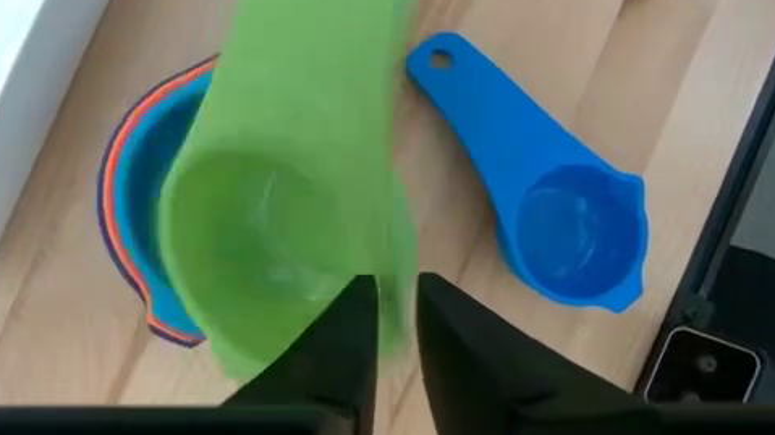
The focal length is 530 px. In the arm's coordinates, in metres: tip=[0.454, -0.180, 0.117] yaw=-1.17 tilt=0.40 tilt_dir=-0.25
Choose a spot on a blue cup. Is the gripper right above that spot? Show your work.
Blue cup: pixel (568, 228)
Going straight down, the gripper lands at: (302, 245)
Gap right in the image: about 0.122 m
Gap up in the image: about 0.005 m
Image right, in the arm's axes = (cos(yaw), sin(yaw)) = (cos(-1.17), sin(-1.17)) = (0.390, -0.921)
Image up, in the arm's axes = (-sin(yaw), cos(yaw)) = (0.921, 0.390)
Move = gap right * image right + gap up * image up = 0.122 * (0.390, -0.921) + 0.005 * (0.921, 0.390) = (0.052, -0.110) m
New position = tip + move = (0.454, -0.180) + (0.052, -0.110) = (0.506, -0.290) m
Distance to move = sqrt(0.052^2 + (-0.110)^2) = 0.122 m
Lined up (within 0.02 m)? 0.122 >= 0.02, so no
